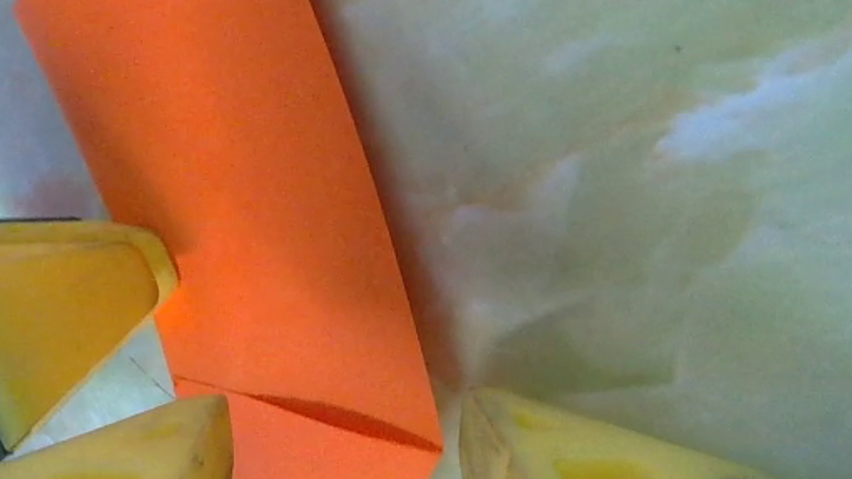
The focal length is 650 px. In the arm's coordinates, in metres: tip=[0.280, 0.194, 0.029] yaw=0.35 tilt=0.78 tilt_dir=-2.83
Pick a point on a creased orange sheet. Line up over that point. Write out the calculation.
Creased orange sheet: pixel (167, 17)
Going straight down, the gripper lands at: (416, 367)
Gap right in the picture ≈ -0.057 m
Gap up in the picture ≈ 0.050 m
Picture right, in the arm's axes = (cos(yaw), sin(yaw)) = (cos(0.35), sin(0.35)) = (0.939, 0.343)
Picture up, in the arm's axes = (-sin(yaw), cos(yaw)) = (-0.343, 0.939)
Move = gap right × picture right + gap up × picture up = -0.057 × (0.939, 0.343) + 0.050 × (-0.343, 0.939) = (-0.071, 0.027) m
Target = tip + move = (0.280, 0.194) + (-0.071, 0.027) = (0.209, 0.221) m
Length of the move = √((-0.071)² + 0.027²) = 0.076 m
Lined up before moving (within 0.02 m)? 0.076 ≥ 0.02, so no
